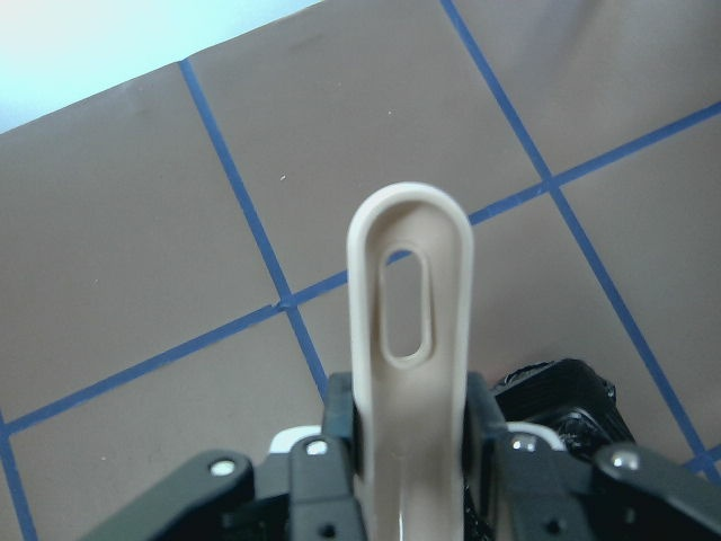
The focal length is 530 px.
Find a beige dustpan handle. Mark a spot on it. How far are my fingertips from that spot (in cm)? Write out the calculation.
Where the fingertips would meet: at (407, 396), depth ≈ 15.9 cm
Beige dustpan handle: at (409, 397), depth ≈ 15.2 cm
Forward = object depth - fingertip depth = 15.2 - 15.9 = -0.7 cm
Right of the fingertips ≈ 0.0 cm
Down from the fingertips ≈ -0.2 cm
Straight-line distance = sqrt(forward^2 + right^2 + down^2) = sqrt((-0.7)^2 + 0.0^2 + (-0.2)^2) = 0.7 cm
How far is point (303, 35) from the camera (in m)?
0.469
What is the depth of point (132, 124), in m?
0.453
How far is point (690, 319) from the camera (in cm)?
41.3
